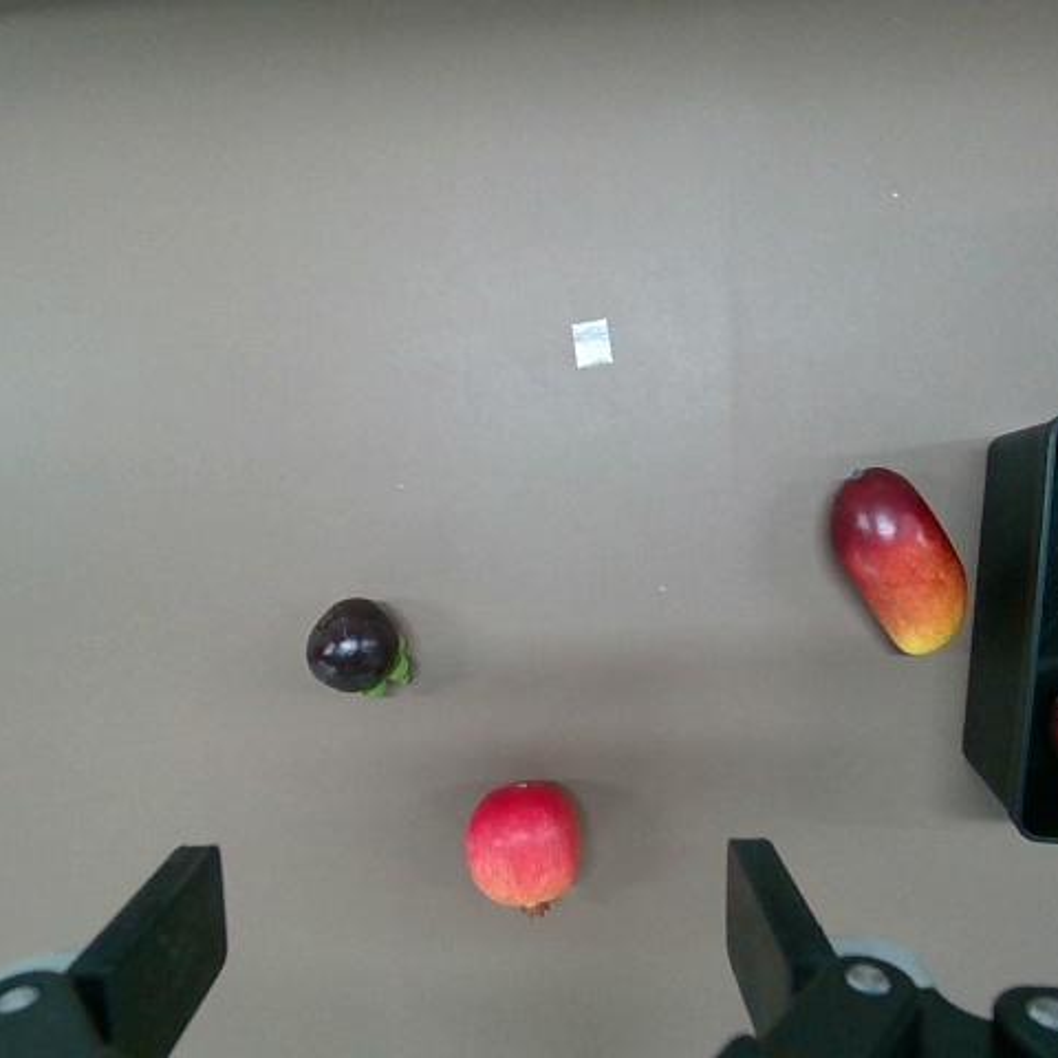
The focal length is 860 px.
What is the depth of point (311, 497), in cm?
59.7
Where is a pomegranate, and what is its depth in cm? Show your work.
Position in the image: (523, 836)
Edge pixels: (522, 781), (522, 909)
Size in pixels = 909 − 781 = 128 px
True size ≈ 7.8 cm
Depth = focal length × true size ÷ size in pixels = 860 × 7.8 ÷ 128 = 52.4 cm
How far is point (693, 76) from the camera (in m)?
0.551
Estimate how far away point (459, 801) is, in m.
0.605
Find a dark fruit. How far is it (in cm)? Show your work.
Position in the image: (358, 655)
Edge pixels: (313, 674), (398, 628)
Size in pixels = √((398 − 313)² + (674 − 628)²) = 97 px
True size ≈ 6.2 cm
Depth = focal length × true size ÷ size in pixels = 860 × 6.2 ÷ 97 = 55.0 cm
